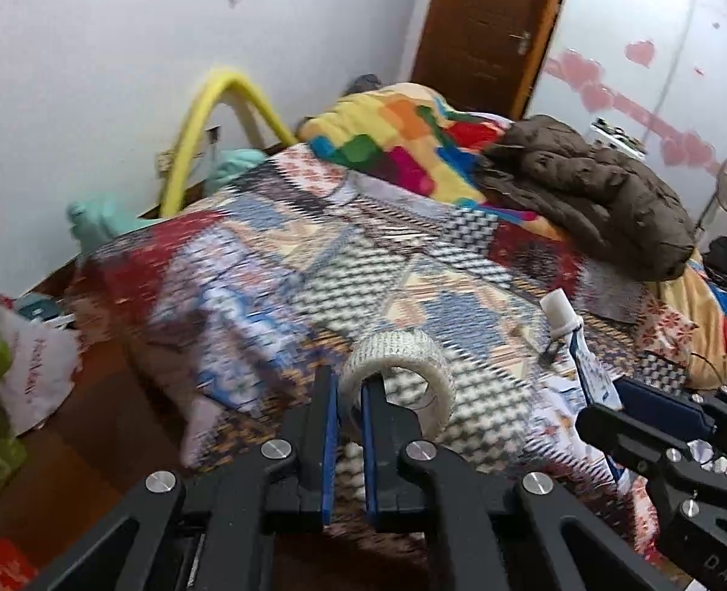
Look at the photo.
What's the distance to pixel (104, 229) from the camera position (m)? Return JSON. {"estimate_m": 0.757}
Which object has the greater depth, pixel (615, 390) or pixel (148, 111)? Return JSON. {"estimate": "pixel (148, 111)"}
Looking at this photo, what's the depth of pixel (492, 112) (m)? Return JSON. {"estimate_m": 2.583}
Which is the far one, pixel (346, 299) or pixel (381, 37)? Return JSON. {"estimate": "pixel (381, 37)"}
